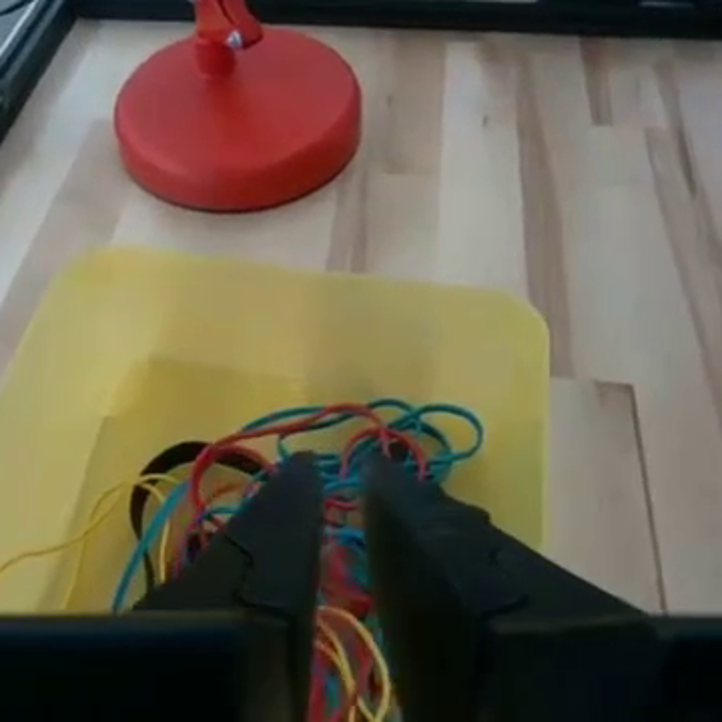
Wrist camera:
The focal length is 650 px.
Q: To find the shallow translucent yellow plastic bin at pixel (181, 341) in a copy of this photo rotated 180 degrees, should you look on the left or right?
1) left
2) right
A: 2) right
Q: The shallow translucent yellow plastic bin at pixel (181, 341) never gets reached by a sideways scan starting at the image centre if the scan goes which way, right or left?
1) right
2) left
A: 1) right
